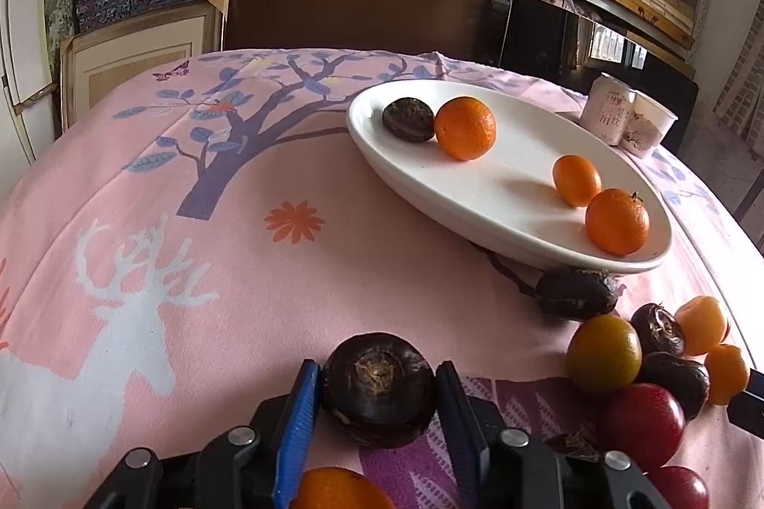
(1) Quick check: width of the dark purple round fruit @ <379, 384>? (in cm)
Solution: From the image, the width of the dark purple round fruit @ <379, 384> is estimated at 4.0 centimeters.
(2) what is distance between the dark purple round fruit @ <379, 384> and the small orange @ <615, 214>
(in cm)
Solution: The straight-line distance between the dark purple round fruit @ <379, 384> and the small orange @ <615, 214> is 17.3 centimeters.
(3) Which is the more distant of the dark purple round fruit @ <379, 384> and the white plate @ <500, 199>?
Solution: Of the dark purple round fruit @ <379, 384> and the white plate @ <500, 199>, the camera is farther from the white plate.
